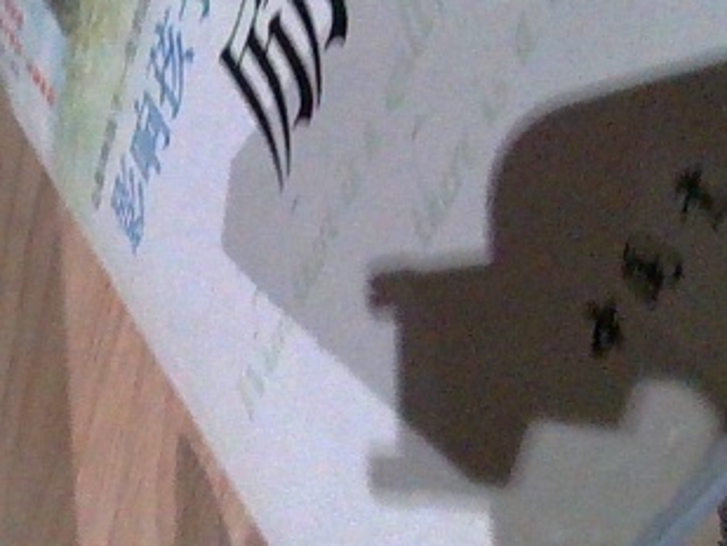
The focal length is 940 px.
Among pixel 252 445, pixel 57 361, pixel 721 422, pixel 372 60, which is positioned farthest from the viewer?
pixel 57 361

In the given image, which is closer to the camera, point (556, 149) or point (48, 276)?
point (556, 149)

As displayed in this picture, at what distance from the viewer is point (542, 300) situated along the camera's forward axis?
8.5cm

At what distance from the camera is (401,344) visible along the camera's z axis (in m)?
0.10

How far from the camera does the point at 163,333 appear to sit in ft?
0.46

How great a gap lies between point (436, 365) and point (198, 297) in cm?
4.7

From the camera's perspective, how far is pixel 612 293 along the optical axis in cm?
8.0

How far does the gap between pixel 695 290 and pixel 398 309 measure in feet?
0.11

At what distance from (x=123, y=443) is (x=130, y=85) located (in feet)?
0.23

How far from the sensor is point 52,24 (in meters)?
0.16

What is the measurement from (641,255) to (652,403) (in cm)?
1.2

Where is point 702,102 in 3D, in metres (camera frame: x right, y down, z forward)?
(0.025, -0.013, 0.073)

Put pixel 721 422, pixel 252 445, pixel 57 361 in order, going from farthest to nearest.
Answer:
1. pixel 57 361
2. pixel 252 445
3. pixel 721 422

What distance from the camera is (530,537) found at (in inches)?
3.46

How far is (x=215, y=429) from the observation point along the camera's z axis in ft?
0.42

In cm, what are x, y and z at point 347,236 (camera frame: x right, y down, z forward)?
(-0.2, -0.4, 10.5)

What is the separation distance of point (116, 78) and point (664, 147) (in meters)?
0.10

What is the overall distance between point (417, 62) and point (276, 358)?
42 mm

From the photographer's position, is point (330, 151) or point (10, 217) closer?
point (330, 151)

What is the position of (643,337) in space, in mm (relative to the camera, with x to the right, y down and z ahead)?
(22, 5, 78)

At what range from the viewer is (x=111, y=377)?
0.584ft

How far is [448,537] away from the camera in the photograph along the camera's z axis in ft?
0.32

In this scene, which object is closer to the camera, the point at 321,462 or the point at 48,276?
the point at 321,462
